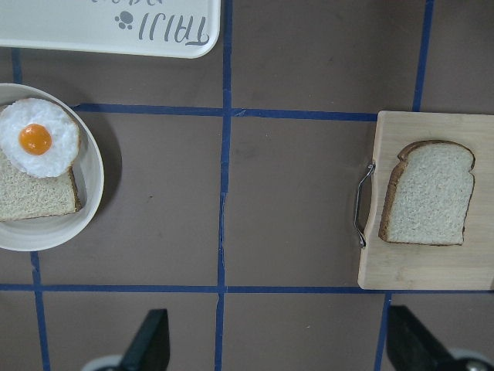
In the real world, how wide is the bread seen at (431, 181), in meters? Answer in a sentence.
The bread seen at (431, 181) has a width of 0.105m.
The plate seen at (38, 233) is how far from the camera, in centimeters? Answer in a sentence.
Looking through the camera, the plate seen at (38, 233) is about 44.5cm away.
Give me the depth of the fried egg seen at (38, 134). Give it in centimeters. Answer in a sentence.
The fried egg seen at (38, 134) appears at a camera distance of 40.2cm.
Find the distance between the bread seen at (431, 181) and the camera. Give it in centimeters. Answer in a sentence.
The bread seen at (431, 181) has a depth from the camera of 44.3cm.
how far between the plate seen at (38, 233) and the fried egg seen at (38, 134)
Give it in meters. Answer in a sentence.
The estimated distance from the fried egg seen at (38, 134) to the plate seen at (38, 233) is 0.127m.
